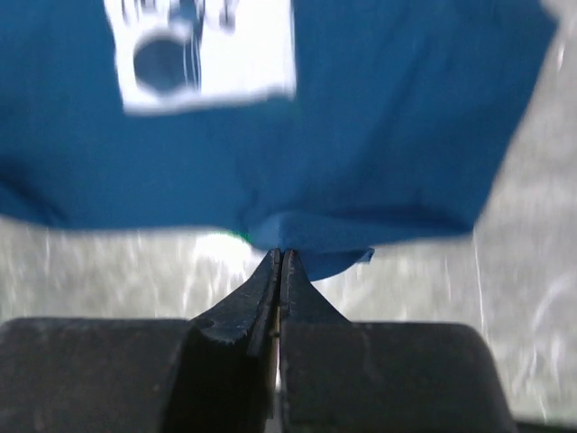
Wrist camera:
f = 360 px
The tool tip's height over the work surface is 16 centimeters.
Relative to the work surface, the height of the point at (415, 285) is 0 centimeters.
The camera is 29 centimeters above the work surface.
